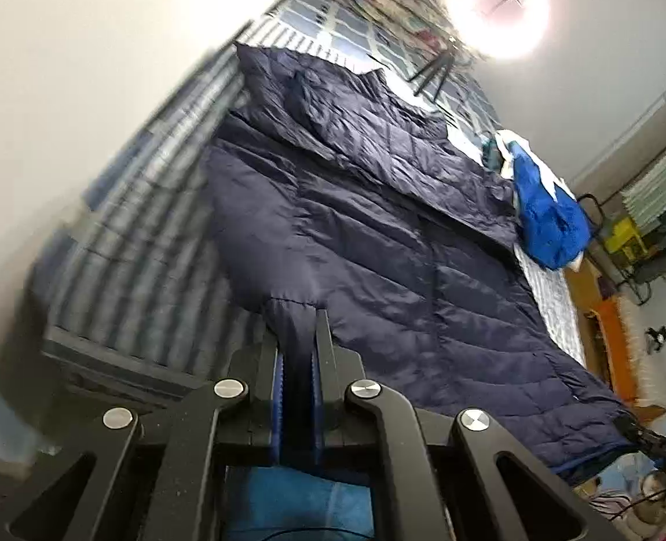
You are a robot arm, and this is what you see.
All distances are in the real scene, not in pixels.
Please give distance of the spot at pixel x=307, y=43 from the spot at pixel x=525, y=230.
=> About 0.646m
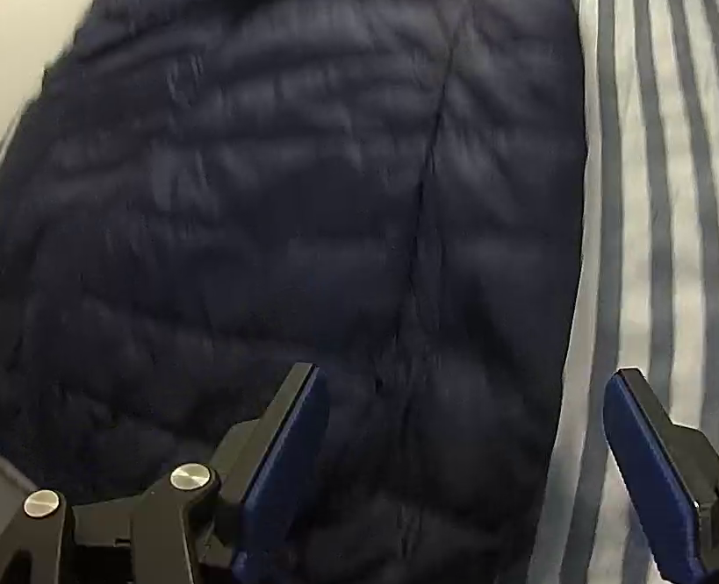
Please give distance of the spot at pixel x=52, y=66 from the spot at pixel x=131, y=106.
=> About 0.237m
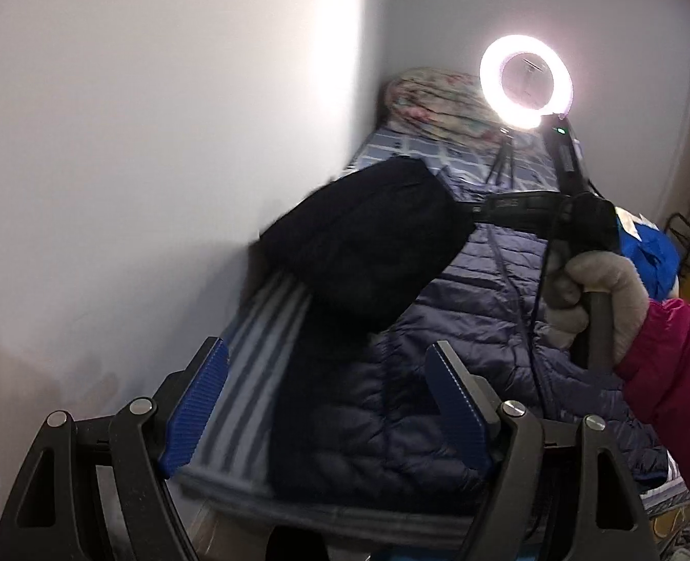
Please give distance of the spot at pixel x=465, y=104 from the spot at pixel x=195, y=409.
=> About 1.439m
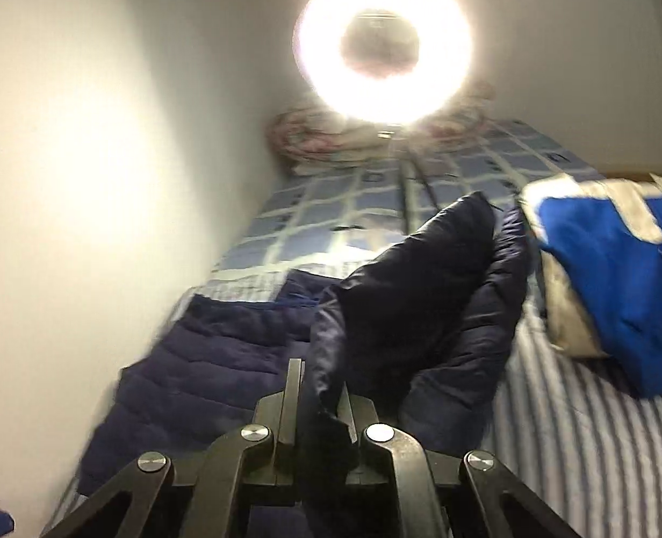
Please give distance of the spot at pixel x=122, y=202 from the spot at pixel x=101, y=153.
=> About 0.100m
